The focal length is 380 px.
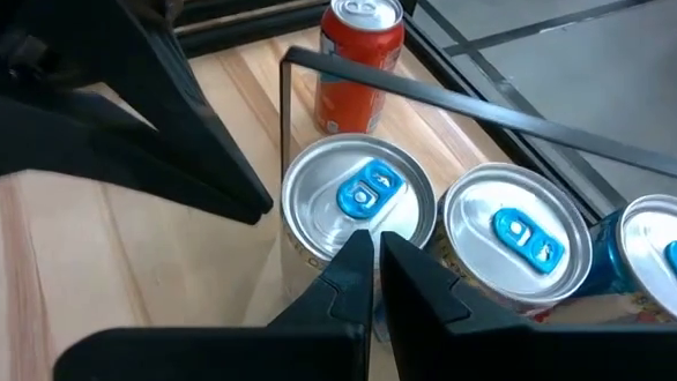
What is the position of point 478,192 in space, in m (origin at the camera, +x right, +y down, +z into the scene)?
(0.050, 0.001, 0.131)

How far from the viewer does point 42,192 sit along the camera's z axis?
11.97 inches

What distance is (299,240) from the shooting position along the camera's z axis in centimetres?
11.5

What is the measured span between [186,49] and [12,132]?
1.111 ft

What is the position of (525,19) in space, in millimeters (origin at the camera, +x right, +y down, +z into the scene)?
(1001, -919, 1959)

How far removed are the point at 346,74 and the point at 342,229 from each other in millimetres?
71

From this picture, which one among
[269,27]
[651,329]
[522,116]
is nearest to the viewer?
[651,329]

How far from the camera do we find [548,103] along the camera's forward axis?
1.637 meters

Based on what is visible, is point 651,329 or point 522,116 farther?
point 522,116

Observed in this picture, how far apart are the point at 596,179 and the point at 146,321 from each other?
1647 mm

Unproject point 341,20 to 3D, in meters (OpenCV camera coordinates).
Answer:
(0.002, -0.122, 0.267)

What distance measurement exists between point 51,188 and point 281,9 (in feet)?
0.955

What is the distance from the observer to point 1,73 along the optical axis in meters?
0.097

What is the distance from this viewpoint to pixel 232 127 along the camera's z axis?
0.358 meters

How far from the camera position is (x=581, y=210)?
0.328 metres

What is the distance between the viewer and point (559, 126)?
15.3 centimetres

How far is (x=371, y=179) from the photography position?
5.03 inches

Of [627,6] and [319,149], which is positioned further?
[627,6]

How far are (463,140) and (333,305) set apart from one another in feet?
1.151

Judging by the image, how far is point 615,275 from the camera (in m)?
0.127

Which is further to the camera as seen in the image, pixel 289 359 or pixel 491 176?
pixel 491 176

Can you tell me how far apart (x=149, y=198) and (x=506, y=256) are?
28.5cm

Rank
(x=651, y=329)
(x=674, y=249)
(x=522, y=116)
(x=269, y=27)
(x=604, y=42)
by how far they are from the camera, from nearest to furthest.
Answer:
(x=651, y=329)
(x=674, y=249)
(x=522, y=116)
(x=269, y=27)
(x=604, y=42)
